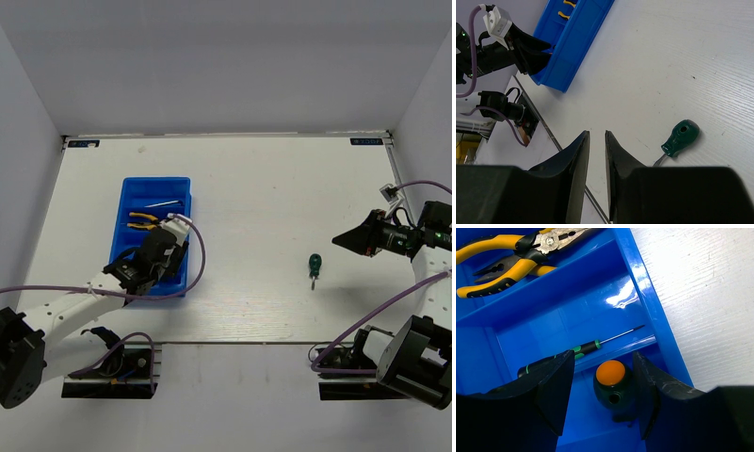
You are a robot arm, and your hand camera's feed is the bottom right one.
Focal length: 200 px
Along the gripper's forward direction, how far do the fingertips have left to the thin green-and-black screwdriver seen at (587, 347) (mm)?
35 mm.

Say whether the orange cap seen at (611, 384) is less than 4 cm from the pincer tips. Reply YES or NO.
YES.

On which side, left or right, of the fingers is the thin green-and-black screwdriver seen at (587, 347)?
Left.

